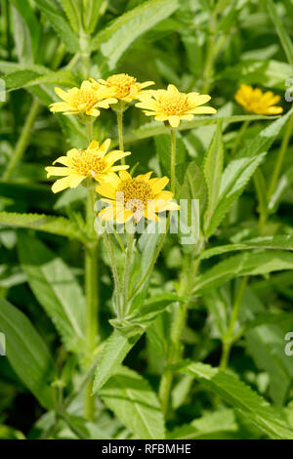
Hey, which is nearer the camera, the flower center disc at pixel (135, 193) or the lance-shaped leaf at pixel (55, 290)? -> the flower center disc
Does the lance-shaped leaf at pixel (55, 290) measure wider than 1.4 cm across? True or false? -> true
Can I get the width of the flower center disc at pixel (135, 193) in centimeters? -> 2 cm
